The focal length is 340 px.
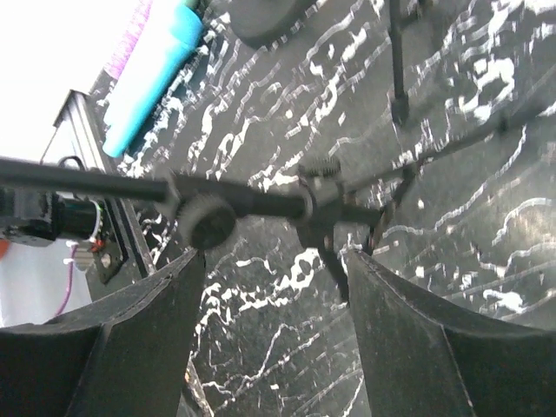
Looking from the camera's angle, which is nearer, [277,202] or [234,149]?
[277,202]

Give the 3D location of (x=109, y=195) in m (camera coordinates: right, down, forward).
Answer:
(-0.062, -0.006, 0.125)

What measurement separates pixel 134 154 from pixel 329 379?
1.341ft

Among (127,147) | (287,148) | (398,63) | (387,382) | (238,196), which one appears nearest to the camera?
(387,382)

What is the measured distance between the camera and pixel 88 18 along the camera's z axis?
0.59 m

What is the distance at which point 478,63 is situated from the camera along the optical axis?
0.24m

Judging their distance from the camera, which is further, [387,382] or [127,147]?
[127,147]

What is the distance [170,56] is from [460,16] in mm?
330

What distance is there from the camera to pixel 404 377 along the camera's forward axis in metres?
0.08

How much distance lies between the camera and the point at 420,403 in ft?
0.24

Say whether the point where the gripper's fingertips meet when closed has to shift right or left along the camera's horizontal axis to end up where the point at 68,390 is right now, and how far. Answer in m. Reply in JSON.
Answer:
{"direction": "left", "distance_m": 0.034}

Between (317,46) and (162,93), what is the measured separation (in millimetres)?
251

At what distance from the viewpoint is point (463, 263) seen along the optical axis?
0.743 feet

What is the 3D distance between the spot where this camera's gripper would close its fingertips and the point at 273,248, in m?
0.18

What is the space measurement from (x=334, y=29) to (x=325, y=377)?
30.6 cm

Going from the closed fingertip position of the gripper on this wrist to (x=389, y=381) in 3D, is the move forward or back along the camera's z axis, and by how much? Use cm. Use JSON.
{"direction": "back", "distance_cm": 5.6}

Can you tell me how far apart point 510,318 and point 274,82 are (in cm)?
28.6

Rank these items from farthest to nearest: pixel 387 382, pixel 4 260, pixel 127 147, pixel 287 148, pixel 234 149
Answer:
pixel 4 260 → pixel 127 147 → pixel 234 149 → pixel 287 148 → pixel 387 382

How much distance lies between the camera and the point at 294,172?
321mm

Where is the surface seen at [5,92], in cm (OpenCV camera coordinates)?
(-49.8, -21.8, 61.4)

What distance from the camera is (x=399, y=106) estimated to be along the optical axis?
26.7 cm

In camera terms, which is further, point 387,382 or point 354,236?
point 354,236

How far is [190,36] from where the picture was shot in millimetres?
417

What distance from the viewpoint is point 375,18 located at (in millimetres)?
290

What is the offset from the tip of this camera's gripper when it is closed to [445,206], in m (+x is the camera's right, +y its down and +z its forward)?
(0.119, -0.024, 0.089)

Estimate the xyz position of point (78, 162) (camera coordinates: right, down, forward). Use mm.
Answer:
(-351, -88, 594)

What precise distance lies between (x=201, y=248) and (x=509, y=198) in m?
0.20
